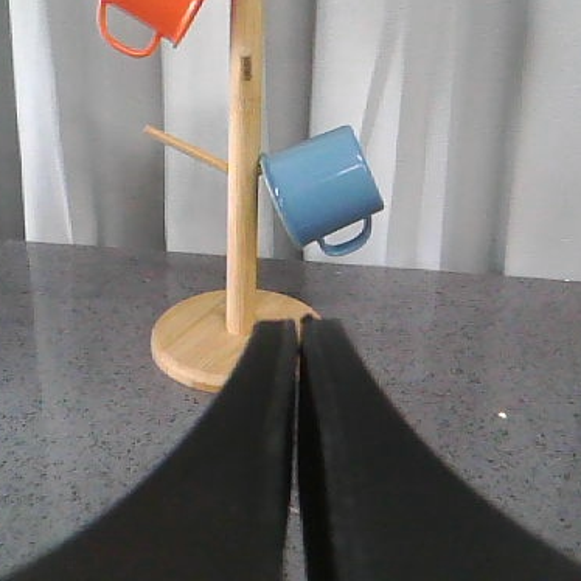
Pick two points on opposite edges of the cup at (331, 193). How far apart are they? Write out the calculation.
True size ≈ 6.6 cm
Endpoints: (279, 214), (371, 178)
Size in pixels = √((371 - 279)² + (214 - 178)²) = 99 px
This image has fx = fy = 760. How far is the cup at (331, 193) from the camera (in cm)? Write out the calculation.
Distance = focal length × true size / size in pixels = 760 × 6.6 / 99 = 50.7 cm
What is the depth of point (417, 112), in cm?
64.1
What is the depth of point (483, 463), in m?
0.456
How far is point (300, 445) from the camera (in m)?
0.101
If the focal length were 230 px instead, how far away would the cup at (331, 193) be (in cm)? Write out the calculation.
Distance = focal length × true size / size in pixels = 230 × 6.6 / 99 = 15.3 cm
